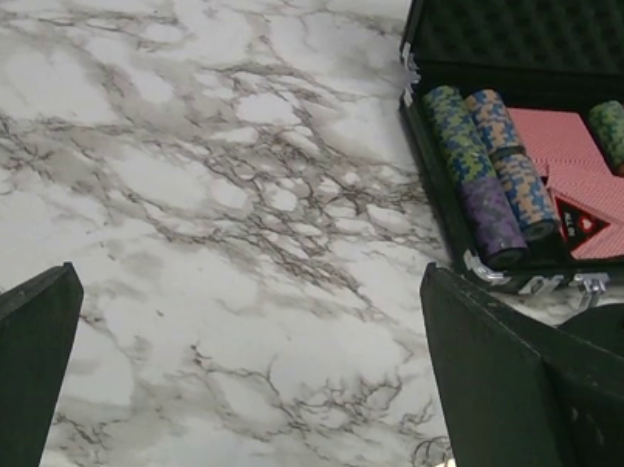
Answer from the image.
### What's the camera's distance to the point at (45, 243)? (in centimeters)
Estimated at 41.2 centimeters.

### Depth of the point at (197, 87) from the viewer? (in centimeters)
Looks like 53.1 centimeters.

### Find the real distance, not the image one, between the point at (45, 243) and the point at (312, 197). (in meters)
My estimate is 0.209 meters.

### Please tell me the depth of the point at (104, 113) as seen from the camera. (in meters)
0.486 meters from the camera.

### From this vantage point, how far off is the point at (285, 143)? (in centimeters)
Maybe 52.5 centimeters.

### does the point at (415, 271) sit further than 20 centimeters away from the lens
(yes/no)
Yes.

